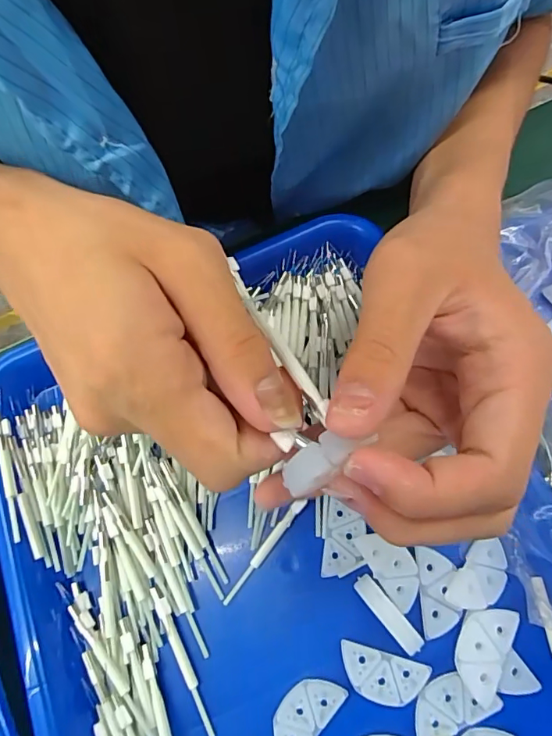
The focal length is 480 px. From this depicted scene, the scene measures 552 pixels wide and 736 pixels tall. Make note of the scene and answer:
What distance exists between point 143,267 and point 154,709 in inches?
7.89

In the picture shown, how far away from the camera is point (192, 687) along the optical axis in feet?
0.740

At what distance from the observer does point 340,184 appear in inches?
10.48

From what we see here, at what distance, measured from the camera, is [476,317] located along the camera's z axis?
0.505 feet

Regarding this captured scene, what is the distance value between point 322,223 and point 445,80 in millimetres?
96

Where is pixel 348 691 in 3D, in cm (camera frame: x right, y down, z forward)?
(3.3, 14.5, 21.5)

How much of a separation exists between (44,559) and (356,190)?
259mm

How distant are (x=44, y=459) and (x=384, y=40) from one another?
254mm

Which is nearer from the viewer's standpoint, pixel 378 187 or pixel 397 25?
pixel 397 25

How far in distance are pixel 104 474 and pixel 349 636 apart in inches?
5.65

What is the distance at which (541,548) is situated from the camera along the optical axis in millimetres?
216

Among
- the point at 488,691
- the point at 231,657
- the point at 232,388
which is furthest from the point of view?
the point at 231,657

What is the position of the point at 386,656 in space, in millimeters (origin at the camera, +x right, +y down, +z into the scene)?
(50, 131, 218)

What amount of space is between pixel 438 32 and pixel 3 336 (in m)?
1.135

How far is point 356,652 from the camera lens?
221mm

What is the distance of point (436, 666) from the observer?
21.5cm

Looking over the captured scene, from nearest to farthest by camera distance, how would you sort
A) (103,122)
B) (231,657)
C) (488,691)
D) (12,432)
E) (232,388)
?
(232,388)
(103,122)
(488,691)
(231,657)
(12,432)

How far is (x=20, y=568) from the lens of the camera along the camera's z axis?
0.232 m

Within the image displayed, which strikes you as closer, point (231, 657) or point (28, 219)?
point (28, 219)

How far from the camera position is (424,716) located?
8.22 inches

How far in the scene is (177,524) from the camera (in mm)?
242

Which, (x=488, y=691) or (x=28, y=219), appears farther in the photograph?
(x=488, y=691)

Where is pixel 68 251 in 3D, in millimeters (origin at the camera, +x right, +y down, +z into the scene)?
(-68, -38, 155)
